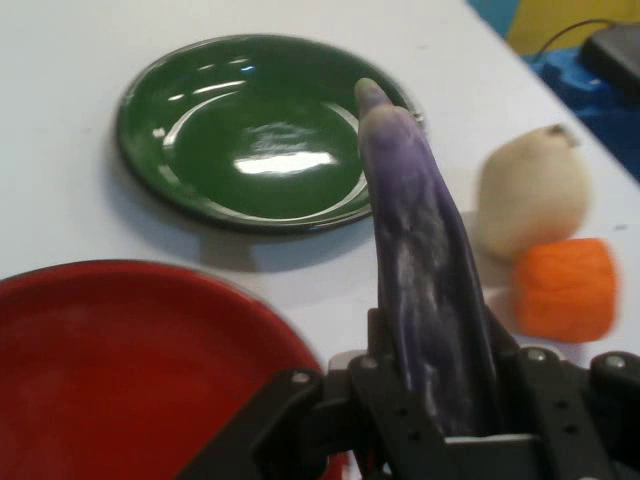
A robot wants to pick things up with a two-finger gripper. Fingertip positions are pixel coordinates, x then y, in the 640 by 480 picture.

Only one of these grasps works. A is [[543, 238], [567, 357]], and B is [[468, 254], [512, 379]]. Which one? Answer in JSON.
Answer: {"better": "A", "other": "misses"}

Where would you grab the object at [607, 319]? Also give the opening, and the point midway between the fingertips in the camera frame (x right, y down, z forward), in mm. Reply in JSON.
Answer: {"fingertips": [[548, 239], [573, 357]], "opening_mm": 88, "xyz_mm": [143, 33, 364]}

